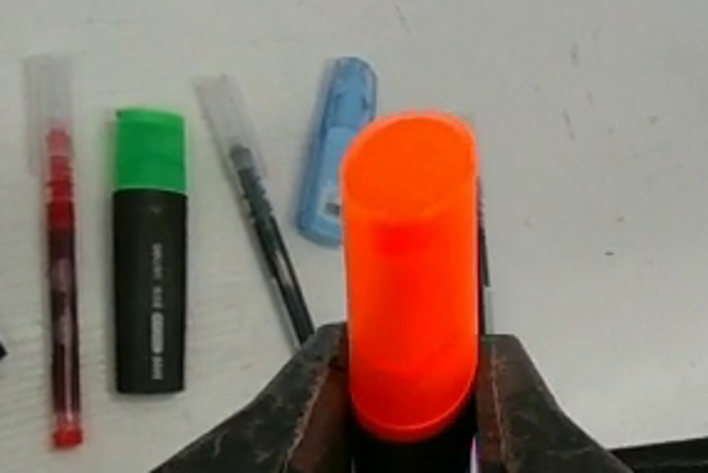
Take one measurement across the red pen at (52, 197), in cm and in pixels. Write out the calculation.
Actual size ≈ 14.3 cm
Endpoints: (47, 55), (62, 446)
Size in pixels = √((62 − 47)² + (446 − 55)²) = 391 px
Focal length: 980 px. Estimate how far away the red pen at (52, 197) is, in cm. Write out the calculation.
Distance from the camera = focal length × actual size / size in pixels = 980 × 14.3 / 391 = 35.8 cm
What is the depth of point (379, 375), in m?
0.121
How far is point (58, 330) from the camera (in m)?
0.330
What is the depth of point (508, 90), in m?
0.483
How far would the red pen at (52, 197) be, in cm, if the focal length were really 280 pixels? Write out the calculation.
Distance from the camera = focal length × actual size / size in pixels = 280 × 14.3 / 391 = 10.2 cm
